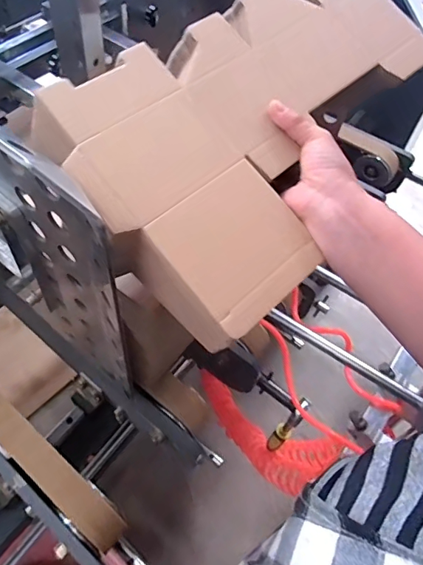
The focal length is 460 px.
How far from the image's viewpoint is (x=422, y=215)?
5.535 ft

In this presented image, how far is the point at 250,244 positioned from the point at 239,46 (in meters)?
0.193

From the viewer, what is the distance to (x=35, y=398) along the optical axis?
53.97 inches

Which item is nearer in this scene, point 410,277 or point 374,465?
point 374,465

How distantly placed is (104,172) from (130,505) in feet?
3.645

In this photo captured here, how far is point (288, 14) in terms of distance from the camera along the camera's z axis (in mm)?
448

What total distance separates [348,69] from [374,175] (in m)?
0.515

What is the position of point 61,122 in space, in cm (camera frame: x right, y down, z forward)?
(-11.8, -12.5, 34.2)

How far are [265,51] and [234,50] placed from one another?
0.034m

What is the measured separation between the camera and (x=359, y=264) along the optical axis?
37.9 centimetres

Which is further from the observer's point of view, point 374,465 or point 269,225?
point 269,225

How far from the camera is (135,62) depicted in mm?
380

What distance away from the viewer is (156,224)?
0.347 meters

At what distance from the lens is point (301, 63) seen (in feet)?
1.437

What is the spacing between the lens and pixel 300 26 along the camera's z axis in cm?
44.5

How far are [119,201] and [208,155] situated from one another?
0.091m

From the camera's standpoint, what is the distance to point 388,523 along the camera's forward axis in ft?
0.852

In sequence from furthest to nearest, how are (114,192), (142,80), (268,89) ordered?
1. (268,89)
2. (142,80)
3. (114,192)

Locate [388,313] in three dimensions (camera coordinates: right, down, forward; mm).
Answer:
(140, 22, 384)

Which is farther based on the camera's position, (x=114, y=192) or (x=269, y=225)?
(x=269, y=225)

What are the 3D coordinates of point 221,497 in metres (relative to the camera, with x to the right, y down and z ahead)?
(0.021, 0.536, 1.260)

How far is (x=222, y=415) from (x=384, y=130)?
830 millimetres

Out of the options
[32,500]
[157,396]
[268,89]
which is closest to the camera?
[268,89]
